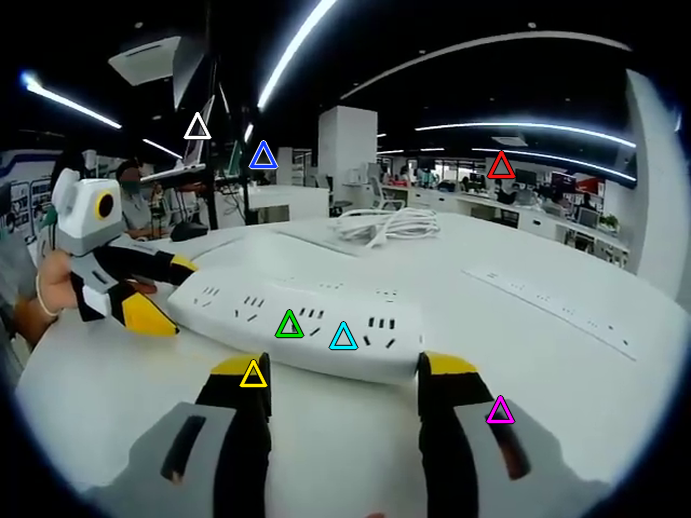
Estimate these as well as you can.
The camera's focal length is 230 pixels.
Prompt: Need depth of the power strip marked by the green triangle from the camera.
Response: It's about 13.9 centimeters away.

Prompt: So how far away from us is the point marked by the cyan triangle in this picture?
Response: Its depth is about 13.1 centimeters.

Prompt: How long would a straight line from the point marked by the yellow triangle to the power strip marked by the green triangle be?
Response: Roughly 5.8 centimeters in a straight line.

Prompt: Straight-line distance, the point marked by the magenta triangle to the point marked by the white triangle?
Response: approx 104.7 centimeters

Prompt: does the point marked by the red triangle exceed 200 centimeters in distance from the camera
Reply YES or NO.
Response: YES.

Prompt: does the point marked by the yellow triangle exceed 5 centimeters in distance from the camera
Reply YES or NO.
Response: YES.

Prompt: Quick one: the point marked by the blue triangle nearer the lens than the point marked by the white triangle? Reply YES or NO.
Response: NO.

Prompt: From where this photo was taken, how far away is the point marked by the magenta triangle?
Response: About 5.1 centimeters.

